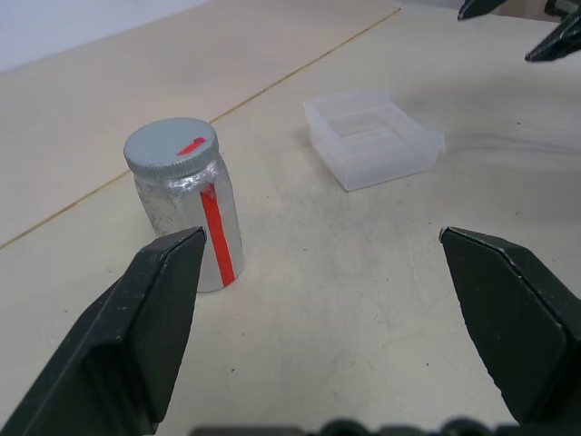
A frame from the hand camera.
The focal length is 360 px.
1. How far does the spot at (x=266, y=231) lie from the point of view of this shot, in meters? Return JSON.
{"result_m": 0.275}
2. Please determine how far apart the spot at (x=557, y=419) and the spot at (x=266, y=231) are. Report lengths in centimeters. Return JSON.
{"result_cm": 22.3}
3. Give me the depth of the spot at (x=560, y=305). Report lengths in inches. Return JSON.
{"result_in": 2.5}
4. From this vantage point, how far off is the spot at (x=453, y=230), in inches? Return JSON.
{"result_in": 3.9}
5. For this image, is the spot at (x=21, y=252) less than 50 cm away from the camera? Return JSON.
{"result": true}
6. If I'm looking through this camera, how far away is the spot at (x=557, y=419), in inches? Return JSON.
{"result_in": 2.5}
